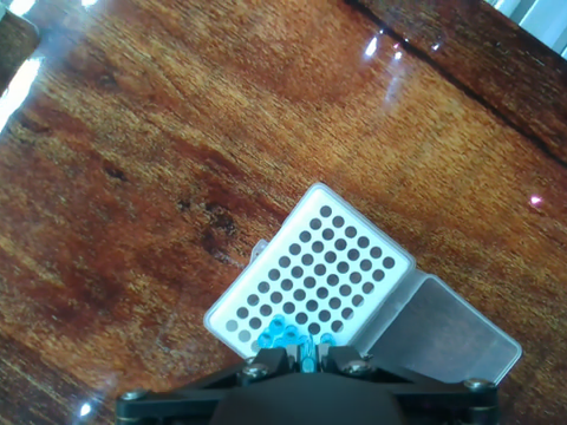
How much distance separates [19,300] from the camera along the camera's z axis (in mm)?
409

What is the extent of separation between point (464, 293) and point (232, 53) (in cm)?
25.1

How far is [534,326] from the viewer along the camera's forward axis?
387 millimetres

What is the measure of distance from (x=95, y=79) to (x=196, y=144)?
0.09m

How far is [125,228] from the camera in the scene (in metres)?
0.41

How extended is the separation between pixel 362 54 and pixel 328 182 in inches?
3.93

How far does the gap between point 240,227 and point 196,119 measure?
8.7 cm

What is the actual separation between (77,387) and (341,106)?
285 millimetres

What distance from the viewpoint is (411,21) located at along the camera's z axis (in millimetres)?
398

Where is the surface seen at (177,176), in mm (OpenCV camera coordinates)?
(-79, -27, 405)

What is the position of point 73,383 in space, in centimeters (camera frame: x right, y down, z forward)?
(-15.3, 12.5, 40.5)

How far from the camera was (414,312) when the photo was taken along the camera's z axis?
1.225 feet

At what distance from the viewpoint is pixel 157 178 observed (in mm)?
406

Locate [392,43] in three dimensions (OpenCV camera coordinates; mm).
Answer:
(83, -128, 399)

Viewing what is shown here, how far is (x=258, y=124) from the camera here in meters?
0.40

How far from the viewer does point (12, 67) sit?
1.357 feet

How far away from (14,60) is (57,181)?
0.316ft

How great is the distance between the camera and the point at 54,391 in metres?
0.41
